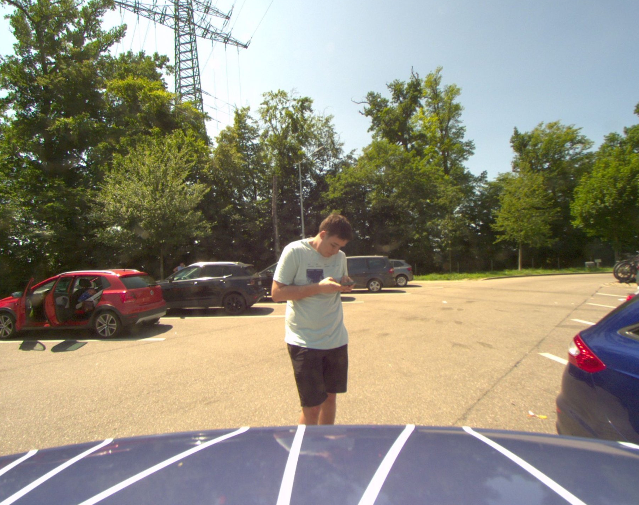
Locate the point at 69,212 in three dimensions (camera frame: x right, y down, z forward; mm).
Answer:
(-16551, -2668, 20430)

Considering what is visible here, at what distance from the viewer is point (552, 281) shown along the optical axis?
19503 mm

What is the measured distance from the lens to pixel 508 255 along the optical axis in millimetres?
38027

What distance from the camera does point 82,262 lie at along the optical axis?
64.2 ft

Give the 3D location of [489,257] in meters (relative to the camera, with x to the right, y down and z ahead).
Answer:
(18.43, 0.64, 36.20)

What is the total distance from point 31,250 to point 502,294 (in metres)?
26.1

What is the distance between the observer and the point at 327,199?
2701 cm

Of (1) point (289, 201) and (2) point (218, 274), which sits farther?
(1) point (289, 201)

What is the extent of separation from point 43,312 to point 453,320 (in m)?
10.0

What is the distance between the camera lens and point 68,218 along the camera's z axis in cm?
1874

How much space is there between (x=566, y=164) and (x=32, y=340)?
5059 cm

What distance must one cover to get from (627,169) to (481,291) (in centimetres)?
2079

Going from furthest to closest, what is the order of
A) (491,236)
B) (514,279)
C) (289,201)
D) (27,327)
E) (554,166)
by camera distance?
(554,166) → (491,236) → (289,201) → (514,279) → (27,327)

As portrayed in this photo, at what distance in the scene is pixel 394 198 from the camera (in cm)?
2778

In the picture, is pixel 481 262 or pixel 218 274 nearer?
pixel 218 274

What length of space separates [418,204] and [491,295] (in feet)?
47.3

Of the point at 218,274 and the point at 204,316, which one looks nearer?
the point at 204,316

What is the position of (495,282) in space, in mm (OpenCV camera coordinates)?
(10603, 1832, 20059)

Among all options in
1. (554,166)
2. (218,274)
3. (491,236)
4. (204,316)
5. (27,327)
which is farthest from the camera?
(554,166)

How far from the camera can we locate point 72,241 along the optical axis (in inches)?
742

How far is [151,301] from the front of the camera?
7.29 meters

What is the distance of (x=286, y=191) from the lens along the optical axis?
2927cm

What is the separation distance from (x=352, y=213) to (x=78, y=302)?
21394mm
